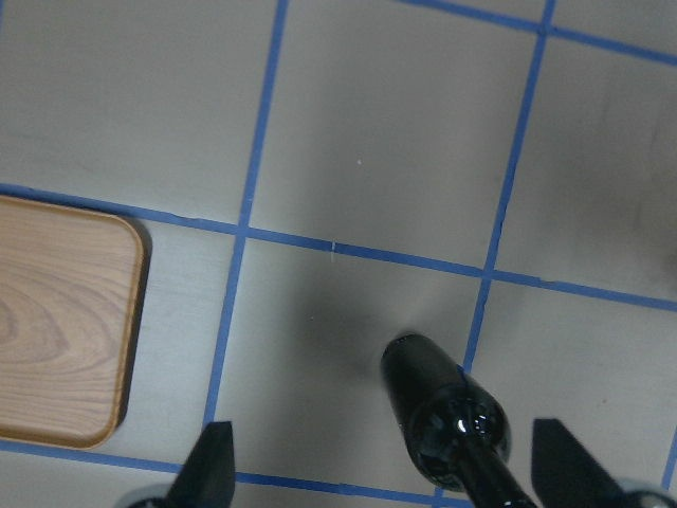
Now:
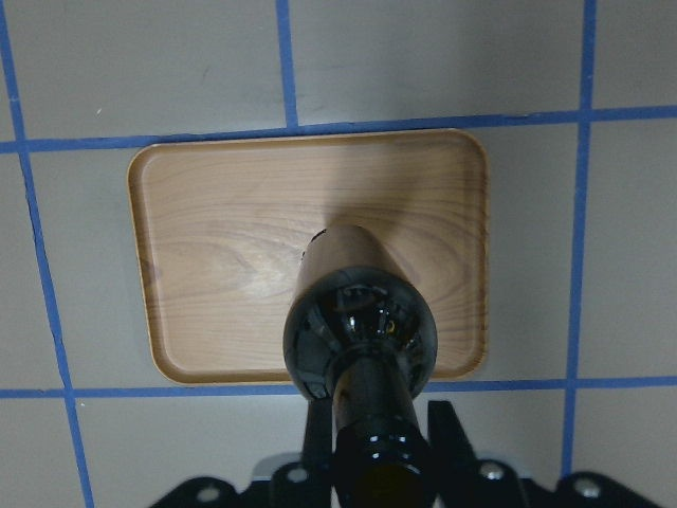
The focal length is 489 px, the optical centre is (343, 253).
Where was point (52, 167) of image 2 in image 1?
out of view
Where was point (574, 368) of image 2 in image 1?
hidden
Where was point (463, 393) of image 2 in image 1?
[97, 465]
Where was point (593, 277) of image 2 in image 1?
[232, 376]
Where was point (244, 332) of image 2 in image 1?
out of view
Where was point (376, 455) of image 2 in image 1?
out of view
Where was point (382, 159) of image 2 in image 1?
[51, 226]
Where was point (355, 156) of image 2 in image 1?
[26, 217]
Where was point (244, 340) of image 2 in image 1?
out of view
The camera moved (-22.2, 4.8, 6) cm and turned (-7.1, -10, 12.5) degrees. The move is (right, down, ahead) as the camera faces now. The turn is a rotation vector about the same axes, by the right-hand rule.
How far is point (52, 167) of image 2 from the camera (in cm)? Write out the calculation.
Match in image 1: out of view, so can't triangulate
Depth by eye ~ 43.6 cm
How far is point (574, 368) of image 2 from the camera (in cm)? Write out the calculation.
Match in image 1: hidden, so can't triangulate
Depth by eye ~ 45.1 cm
